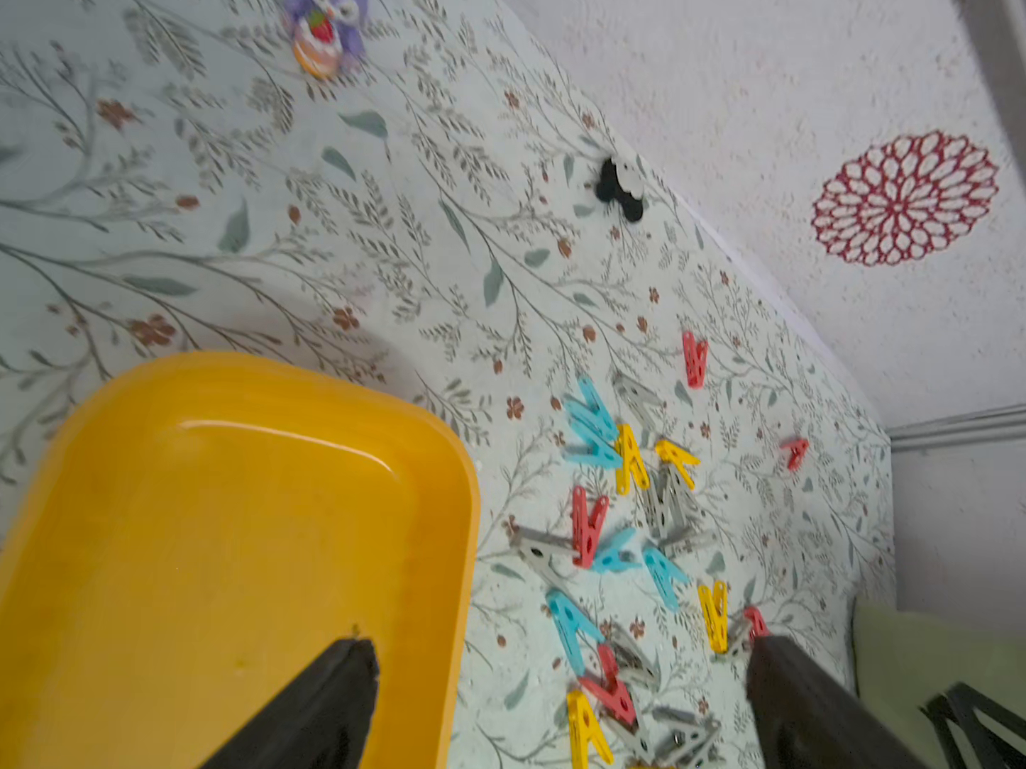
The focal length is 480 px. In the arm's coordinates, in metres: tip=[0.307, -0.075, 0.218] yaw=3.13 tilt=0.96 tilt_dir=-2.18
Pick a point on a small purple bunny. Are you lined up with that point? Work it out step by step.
Small purple bunny: at (326, 8)
Where the gripper would land if it went straight down: (330, 585)
Error right in the picture ≈ -0.045 m
Error up in the picture ≈ 0.295 m
Picture right, in the arm's axes = (cos(yaw), sin(yaw)) = (cos(3.13), sin(3.13)) = (-1.000, 0.012)
Picture up, in the arm's axes = (-sin(yaw), cos(yaw)) = (-0.012, -1.000)
Move = error right × picture right + error up × picture up = -0.045 × (-1.000, 0.012) + 0.295 × (-0.012, -1.000) = (0.041, -0.296) m
New position = tip + move = (0.307, -0.075) + (0.041, -0.296) = (0.348, -0.371) m
Length of the move = √(0.041² + (-0.296)²) = 0.299 m
Lined up (within 0.02 m)? 0.299 ≥ 0.02, so no
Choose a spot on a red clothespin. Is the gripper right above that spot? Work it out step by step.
Red clothespin: at (694, 348)
Where the gripper would land if it went straight down: (330, 585)
Error right in the picture ≈ 0.312 m
Error up in the picture ≈ 0.192 m
Picture right, in the arm's axes = (cos(yaw), sin(yaw)) = (cos(3.13), sin(3.13)) = (-1.000, 0.012)
Picture up, in the arm's axes = (-sin(yaw), cos(yaw)) = (-0.012, -1.000)
Move = error right × picture right + error up × picture up = 0.312 × (-1.000, 0.012) + 0.192 × (-0.012, -1.000) = (-0.314, -0.188) m
New position = tip + move = (0.307, -0.075) + (-0.314, -0.188) = (-0.007, -0.263) m
Length of the move = √((-0.314)² + (-0.188)²) = 0.366 m
Lined up (within 0.02 m)? 0.366 ≥ 0.02, so no
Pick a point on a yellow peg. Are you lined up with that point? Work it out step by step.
Yellow peg: at (586, 732)
Where the gripper would land if it went straight down: (330, 585)
Error right in the picture ≈ 0.168 m
Error up in the picture ≈ -0.097 m
Picture right, in the arm's axes = (cos(yaw), sin(yaw)) = (cos(3.13), sin(3.13)) = (-1.000, 0.012)
Picture up, in the arm's axes = (-sin(yaw), cos(yaw)) = (-0.012, -1.000)
Move = error right × picture right + error up × picture up = 0.168 × (-1.000, 0.012) + (-0.097) × (-0.012, -1.000) = (-0.167, 0.099) m
New position = tip + move = (0.307, -0.075) + (-0.167, 0.099) = (0.140, 0.024) m
Length of the move = √((-0.167)² + 0.099²) = 0.194 m
Lined up (within 0.02 m)? 0.194 ≥ 0.02, so no
